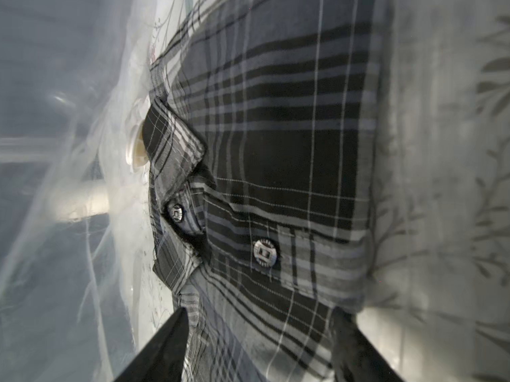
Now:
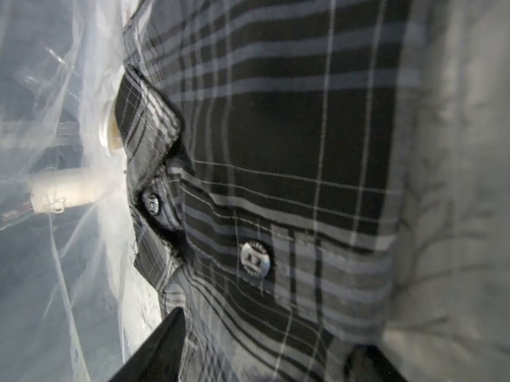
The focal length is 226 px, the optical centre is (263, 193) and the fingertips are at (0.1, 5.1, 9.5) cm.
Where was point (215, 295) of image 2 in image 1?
[229, 287]
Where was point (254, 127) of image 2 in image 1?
[263, 154]
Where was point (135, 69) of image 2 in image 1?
[161, 100]
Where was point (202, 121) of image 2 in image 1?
[223, 148]
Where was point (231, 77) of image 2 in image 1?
[247, 118]
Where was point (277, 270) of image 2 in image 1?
[282, 260]
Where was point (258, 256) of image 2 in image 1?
[268, 250]
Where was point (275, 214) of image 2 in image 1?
[279, 218]
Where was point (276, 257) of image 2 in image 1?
[281, 250]
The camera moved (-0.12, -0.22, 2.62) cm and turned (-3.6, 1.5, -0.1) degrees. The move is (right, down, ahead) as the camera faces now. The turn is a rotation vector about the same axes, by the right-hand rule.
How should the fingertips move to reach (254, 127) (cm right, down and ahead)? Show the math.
In image 1: (263, 154)
Lens distortion: small
With the camera's turn undone = (263, 154) rotated by (3.6, -1.5, 0.1) degrees = (257, 139)
Disparity in y = 139 - 127 = 12 px
Pixels from centre = 139 - 193 = -54 px
Depth = (focal length × move down - pixels from centre × move ahead) / disparity = (226 × (-0.22) - (-54) × 2.62) / 12 = (-49.72 - (-141.48)) / 12 = 91.76 / 12 = 7.6 cm
Right of the camera = (x - centre x) × depth / focal length = (254 - 263) × 7.6 / 226 = -0.3 cm
Down from the camera = (y - centre y) × depth / focal length = (127 - 193) × 7.6 / 226 = -2.2 cm
From the fingertips = (right, down, depth) - fingertips = (-0.3, -2.2, 7.6) - (0.1, 5.1, 9.5) = (-0.4, -7.3, -1.9) cm
Between the fingers? no
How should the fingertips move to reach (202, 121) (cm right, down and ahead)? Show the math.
In image 1: (223, 148)
Lens distortion: small, but non-square pixels can throw off triangulation
Depth by eye ≈ 10.0 cm
Right of the camera ≈ -2.7 cm
Down from the camera ≈ -3.0 cm
From the fingertips = (right, down, depth) - fingertips = (-2.7, -3.0, 10.0) - (0.1, 5.1, 9.5) = (-2.8, -8.1, 0.5) cm
Between the fingers? no
